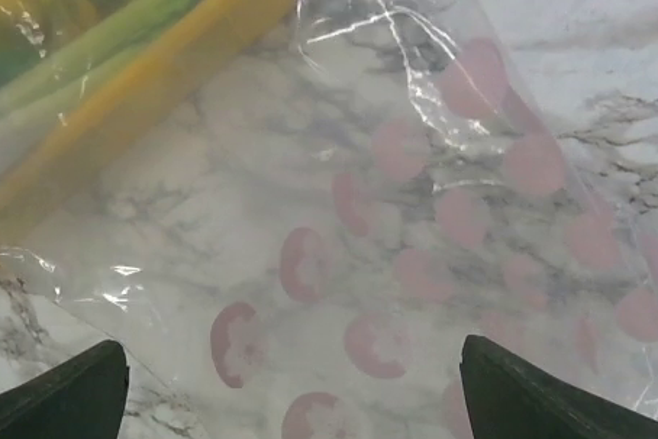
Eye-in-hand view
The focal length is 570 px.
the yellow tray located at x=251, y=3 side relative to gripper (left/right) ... left
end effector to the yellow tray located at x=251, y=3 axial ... 33cm
